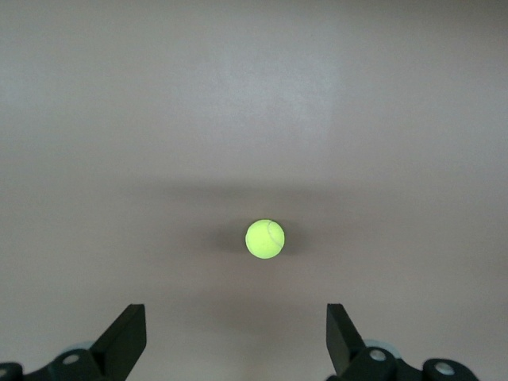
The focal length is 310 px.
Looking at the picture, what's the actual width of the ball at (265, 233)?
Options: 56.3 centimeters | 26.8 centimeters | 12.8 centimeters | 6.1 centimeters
6.1 centimeters
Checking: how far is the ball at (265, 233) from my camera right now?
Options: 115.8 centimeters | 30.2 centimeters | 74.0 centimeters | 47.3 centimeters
47.3 centimeters
